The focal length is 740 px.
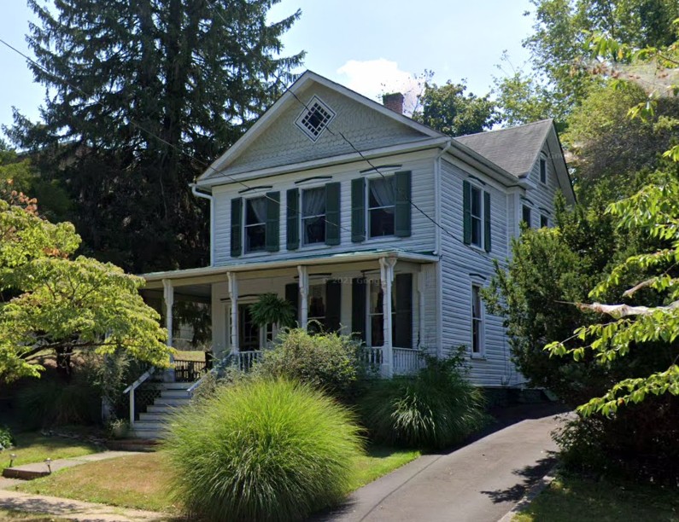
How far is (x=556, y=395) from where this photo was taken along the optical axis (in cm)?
1120

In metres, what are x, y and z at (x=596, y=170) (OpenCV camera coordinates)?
(8.73, -3.09, 25.25)

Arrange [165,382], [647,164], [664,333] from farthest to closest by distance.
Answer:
[647,164] → [165,382] → [664,333]

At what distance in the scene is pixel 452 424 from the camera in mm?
13594

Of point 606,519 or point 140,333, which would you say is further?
point 140,333

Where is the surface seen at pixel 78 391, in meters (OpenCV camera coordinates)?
(-6.18, 3.08, 17.56)

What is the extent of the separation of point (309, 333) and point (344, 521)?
8012 millimetres

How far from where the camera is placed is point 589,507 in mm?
9523

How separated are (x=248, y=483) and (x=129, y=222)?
59.3 feet

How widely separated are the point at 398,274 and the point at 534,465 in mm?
7296

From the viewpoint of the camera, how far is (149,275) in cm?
1941

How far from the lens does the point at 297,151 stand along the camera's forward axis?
2083 centimetres

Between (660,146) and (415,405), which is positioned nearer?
(415,405)

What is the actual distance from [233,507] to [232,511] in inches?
1.6

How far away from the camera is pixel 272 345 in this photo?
59.3ft

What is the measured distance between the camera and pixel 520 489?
10.5 m

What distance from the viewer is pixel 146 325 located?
1131cm

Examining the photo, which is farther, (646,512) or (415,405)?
(415,405)

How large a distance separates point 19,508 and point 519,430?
9.29 meters

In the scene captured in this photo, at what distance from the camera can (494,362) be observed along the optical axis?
20312mm

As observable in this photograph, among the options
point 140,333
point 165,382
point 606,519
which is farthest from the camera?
point 165,382

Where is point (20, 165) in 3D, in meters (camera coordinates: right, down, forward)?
(-9.23, -2.78, 21.47)

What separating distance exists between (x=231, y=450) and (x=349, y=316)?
32.9 ft
